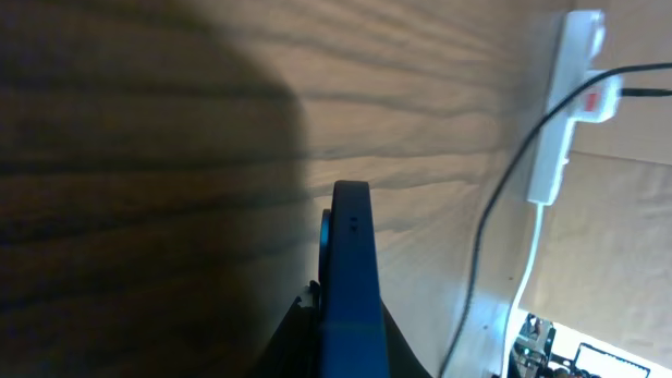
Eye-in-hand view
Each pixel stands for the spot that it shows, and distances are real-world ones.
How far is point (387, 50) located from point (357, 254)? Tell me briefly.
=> Roughly 7.4cm.
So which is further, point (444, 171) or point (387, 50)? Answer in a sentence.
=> I'd go with point (444, 171).
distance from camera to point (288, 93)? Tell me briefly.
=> 8.6cm or so.
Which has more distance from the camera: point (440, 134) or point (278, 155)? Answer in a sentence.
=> Point (440, 134) is farther.
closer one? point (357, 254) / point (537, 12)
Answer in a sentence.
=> The closer one is point (357, 254).
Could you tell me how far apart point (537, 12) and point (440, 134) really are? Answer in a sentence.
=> The distance is about 17.6cm.
